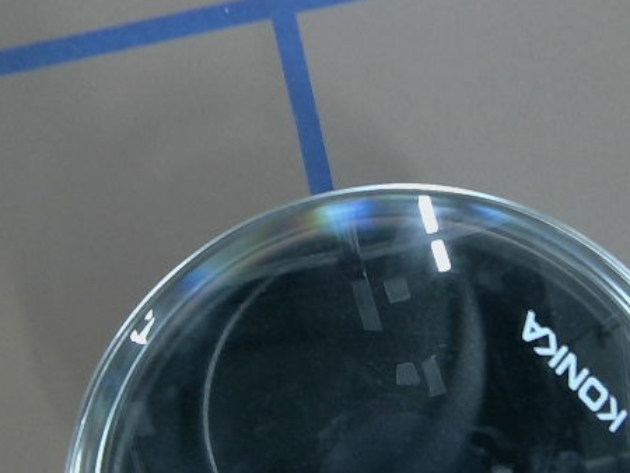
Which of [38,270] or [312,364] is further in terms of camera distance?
[38,270]

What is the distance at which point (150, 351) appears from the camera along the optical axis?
22.2cm

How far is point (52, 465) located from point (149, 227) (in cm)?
11.0

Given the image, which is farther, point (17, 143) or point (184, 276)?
point (17, 143)

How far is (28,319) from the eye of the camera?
28.2cm

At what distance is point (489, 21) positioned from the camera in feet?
0.87

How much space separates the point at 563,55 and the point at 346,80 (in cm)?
9.2

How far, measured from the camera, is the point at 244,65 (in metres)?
0.27

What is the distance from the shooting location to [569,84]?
0.27m

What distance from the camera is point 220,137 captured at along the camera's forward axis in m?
0.27

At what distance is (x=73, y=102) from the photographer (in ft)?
0.90

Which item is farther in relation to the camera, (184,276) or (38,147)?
(38,147)

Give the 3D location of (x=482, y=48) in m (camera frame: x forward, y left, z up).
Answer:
(0.267, -0.070, 0.079)

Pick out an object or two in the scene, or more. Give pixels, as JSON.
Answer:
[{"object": "lid", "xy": [378, 351]}]

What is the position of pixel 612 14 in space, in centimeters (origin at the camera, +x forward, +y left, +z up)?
(26.4, -12.5, 9.4)

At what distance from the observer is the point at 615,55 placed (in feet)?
0.87

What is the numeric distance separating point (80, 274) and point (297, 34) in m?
0.14

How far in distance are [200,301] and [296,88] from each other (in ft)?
0.33
